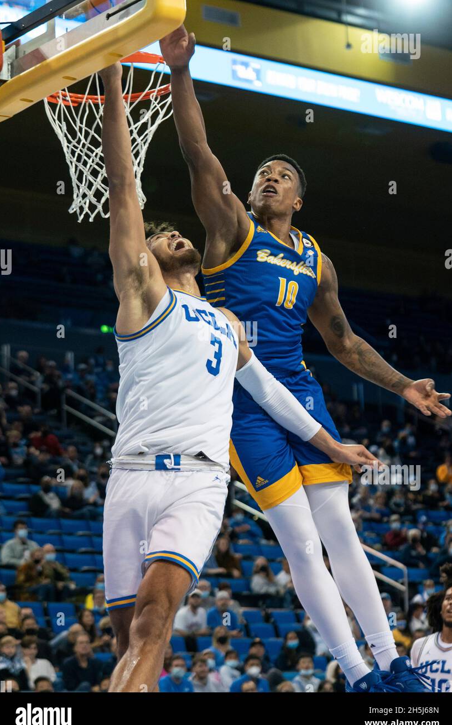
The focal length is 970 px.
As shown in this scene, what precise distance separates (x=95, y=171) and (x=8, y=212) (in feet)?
14.8

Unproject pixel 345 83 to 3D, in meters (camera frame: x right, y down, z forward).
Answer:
(1.64, -3.83, 13.28)

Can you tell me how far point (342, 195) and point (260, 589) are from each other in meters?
7.92

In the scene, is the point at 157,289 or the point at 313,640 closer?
the point at 157,289

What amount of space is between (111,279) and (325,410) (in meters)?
12.0

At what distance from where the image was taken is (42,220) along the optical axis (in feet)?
55.9

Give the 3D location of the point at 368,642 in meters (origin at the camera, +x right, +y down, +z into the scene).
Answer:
(0.71, 1.39, 4.84)

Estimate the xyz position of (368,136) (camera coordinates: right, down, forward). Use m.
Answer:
(2.21, -3.51, 15.03)

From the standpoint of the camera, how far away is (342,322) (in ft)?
18.4

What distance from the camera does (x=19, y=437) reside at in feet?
42.6

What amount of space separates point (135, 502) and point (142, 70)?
4.63 metres

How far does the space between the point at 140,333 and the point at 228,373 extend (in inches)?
17.8

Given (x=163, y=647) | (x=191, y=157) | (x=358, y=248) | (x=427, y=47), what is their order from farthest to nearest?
(x=358, y=248) → (x=427, y=47) → (x=191, y=157) → (x=163, y=647)

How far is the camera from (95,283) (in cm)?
1689

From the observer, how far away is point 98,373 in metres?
15.8

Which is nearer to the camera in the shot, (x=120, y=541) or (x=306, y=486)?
(x=120, y=541)

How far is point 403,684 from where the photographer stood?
181 inches

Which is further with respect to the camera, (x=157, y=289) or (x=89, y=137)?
(x=89, y=137)

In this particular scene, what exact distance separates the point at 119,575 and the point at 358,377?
1476cm

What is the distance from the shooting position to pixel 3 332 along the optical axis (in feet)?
53.2

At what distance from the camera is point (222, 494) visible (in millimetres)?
4222

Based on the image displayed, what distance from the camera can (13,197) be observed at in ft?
55.2

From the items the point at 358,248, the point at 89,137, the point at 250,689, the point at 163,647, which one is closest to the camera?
the point at 163,647
